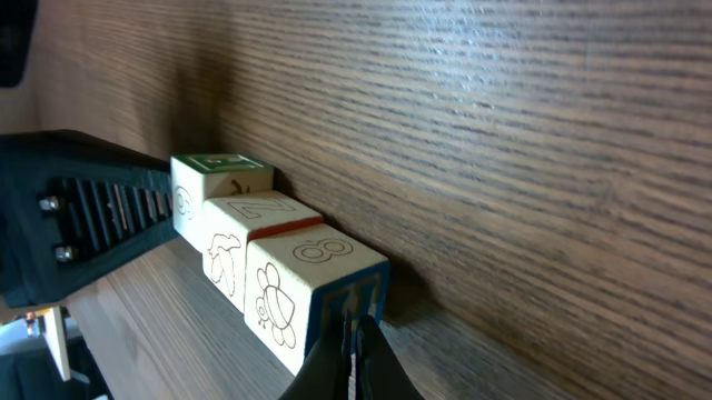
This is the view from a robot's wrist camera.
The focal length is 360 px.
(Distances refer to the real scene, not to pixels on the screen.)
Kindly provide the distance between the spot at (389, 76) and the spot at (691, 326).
Just about 8.5 cm.
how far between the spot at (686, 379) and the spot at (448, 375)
Just about 5.3 cm.
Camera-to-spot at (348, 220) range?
The spot at (348, 220) sits about 12.0 cm away.
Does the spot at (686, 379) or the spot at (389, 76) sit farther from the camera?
The more distant is the spot at (389, 76).
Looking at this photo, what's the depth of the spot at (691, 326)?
Around 6.6 cm.
